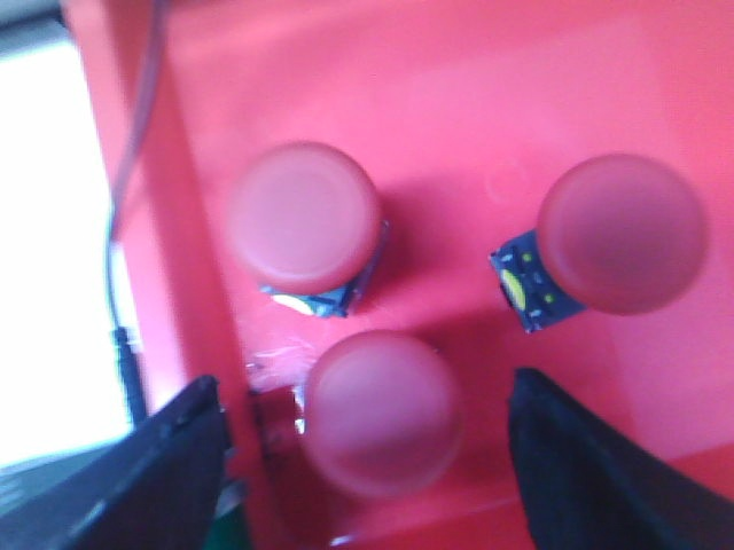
**Question:** What is the direct line distance between the red tray seen at (460, 92) and the spot at (688, 97)?
**Answer:** Around 9 cm.

**Question:** How far does the camera sit from the spot at (467, 298)?
**Answer:** Around 21 cm.

**Question:** How far from the spot at (537, 380) is the spot at (521, 212)?
**Answer:** Around 12 cm.

**Question:** how far the spot at (302, 477) from the spot at (682, 23)
**Answer:** Around 22 cm.

